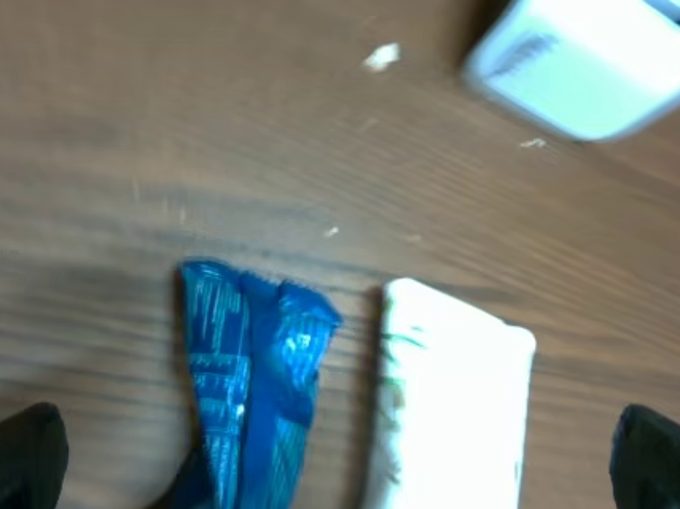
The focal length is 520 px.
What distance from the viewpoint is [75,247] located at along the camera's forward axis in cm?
18.1

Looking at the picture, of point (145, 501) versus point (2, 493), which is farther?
point (145, 501)

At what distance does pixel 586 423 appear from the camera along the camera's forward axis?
24.4 centimetres

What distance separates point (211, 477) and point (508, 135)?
0.684 feet

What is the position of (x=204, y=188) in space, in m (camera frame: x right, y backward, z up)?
(-0.053, -0.202, 0.026)

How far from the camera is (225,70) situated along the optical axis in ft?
0.704

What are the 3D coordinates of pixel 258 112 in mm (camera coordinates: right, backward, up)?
(-34, -216, 60)

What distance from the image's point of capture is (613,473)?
0.088m

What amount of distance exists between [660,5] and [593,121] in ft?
0.186

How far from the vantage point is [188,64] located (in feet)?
0.688

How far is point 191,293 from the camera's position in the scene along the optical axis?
0.567 ft

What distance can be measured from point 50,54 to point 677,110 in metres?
0.336

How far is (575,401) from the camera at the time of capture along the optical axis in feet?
0.800

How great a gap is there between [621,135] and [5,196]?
0.301 meters

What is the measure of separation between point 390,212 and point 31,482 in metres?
0.172

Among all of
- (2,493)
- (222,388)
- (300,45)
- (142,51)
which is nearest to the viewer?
(2,493)

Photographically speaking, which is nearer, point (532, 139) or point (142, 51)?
point (142, 51)

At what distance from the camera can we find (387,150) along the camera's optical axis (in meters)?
0.235

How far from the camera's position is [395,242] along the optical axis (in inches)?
8.93

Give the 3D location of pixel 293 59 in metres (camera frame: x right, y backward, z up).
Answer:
(-0.020, -0.227, 0.086)

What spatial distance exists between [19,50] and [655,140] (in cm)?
32.2

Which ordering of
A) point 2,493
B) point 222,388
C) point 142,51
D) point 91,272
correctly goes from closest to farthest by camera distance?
point 2,493, point 222,388, point 91,272, point 142,51

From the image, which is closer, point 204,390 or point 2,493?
point 2,493
